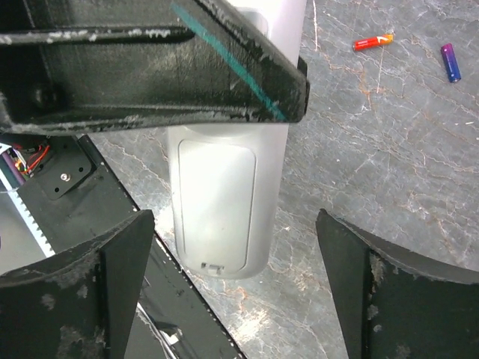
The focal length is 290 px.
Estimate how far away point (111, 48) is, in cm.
7.8
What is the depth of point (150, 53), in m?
0.077
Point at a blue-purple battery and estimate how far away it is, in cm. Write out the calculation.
Position in the image: (446, 50)
Endpoints: (445, 45), (455, 81)
Size in pixels = √((455 - 445)² + (81 - 45)²) = 37 px
Actual size ≈ 4.3 cm
Depth = focal length × actual size / size in pixels = 290 × 4.3 / 37 = 33.7 cm
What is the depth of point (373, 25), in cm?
35.0
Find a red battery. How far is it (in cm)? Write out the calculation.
Position in the image: (360, 45)
Endpoints: (353, 46), (393, 37)
Size in pixels = √((393 - 353)² + (46 - 37)²) = 41 px
Actual size ≈ 4.5 cm
Depth = focal length × actual size / size in pixels = 290 × 4.5 / 41 = 31.8 cm
